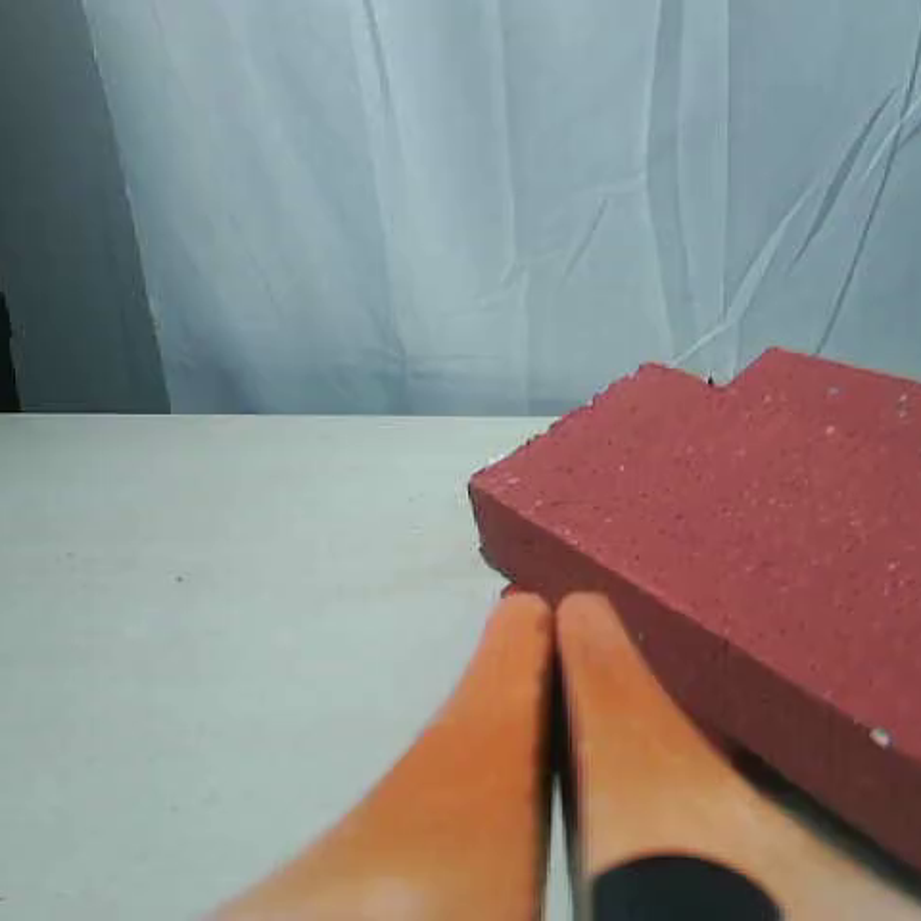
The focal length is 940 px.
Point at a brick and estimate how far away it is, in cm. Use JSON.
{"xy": [920, 641], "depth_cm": 30.1}
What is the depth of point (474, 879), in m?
0.062
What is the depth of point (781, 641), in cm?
30.9
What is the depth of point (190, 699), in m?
0.417
